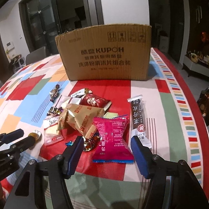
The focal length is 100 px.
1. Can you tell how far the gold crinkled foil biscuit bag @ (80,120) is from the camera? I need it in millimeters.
145
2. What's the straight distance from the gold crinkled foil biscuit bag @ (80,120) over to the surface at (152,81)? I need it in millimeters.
218
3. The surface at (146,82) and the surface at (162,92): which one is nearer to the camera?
surface at (162,92)
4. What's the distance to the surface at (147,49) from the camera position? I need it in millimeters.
182
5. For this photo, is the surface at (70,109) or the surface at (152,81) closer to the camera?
surface at (70,109)
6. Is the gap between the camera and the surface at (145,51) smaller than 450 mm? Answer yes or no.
yes
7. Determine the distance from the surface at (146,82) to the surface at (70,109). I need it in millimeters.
205
